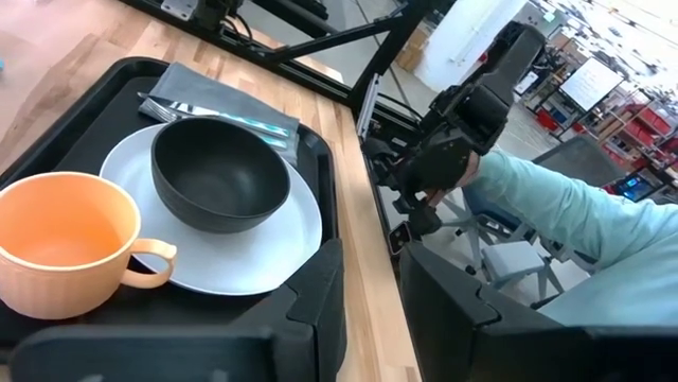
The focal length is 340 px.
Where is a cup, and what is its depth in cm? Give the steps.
Location: (69, 212)
Edges: (87, 174), (87, 311)
Apparent span = 311 − 174 = 137 px
Physical span ≈ 11.2 cm
Distance = focal length × physical span ÷ apparent span = 340 × 11.2 ÷ 137 = 27.8 cm
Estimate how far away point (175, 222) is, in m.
0.378
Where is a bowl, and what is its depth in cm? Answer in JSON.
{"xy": [219, 171], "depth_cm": 44.0}
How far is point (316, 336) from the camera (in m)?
0.059
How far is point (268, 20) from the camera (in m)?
0.995
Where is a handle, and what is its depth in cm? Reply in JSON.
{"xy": [146, 245], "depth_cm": 28.3}
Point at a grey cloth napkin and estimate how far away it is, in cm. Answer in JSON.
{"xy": [184, 86], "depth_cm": 53.4}
